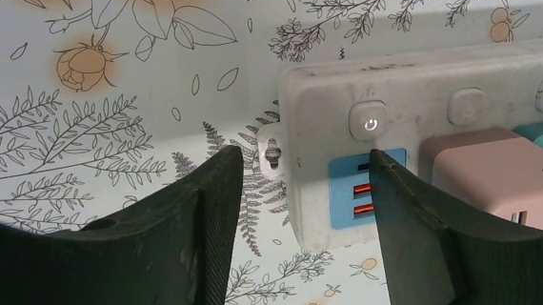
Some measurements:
Q1. Turn the image upside down: which of the blue USB block seen at [348, 172] or the socket strip seen at [511, 84] would now appear higher?
A1. The blue USB block

Q2. Is pulling the socket strip seen at [511, 84] to the right in the photo a way to move it away from the blue USB block seen at [348, 172]?
A2. Yes

Q3. To look directly at the socket strip seen at [511, 84], should a person facing the camera head-on turn right or left?
A3. Left

